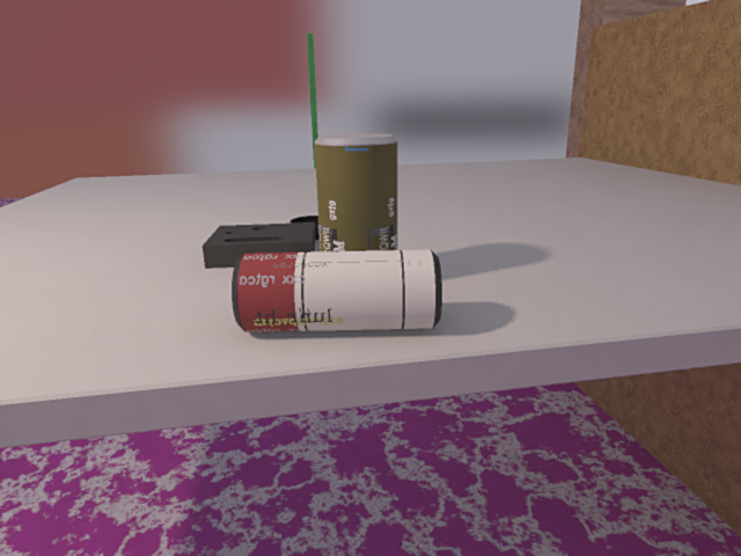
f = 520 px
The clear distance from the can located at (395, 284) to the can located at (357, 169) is 3.6 cm.
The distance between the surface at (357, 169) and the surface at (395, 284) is 10.8 cm.
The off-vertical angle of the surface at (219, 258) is 0°.
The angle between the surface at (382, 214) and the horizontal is 90°.
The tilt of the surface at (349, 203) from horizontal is 90°.
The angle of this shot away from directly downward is 71°.
